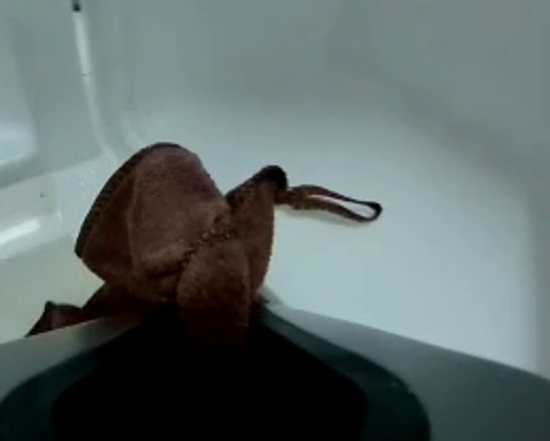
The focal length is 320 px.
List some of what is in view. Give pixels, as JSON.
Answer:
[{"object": "white cabinet floor", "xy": [442, 232]}, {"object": "bunched brown cloth", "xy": [181, 236]}]

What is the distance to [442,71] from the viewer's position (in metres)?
0.184

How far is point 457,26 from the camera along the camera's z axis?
0.529 ft

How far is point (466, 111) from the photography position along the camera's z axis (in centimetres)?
19.4

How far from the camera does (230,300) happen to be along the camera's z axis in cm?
9.6
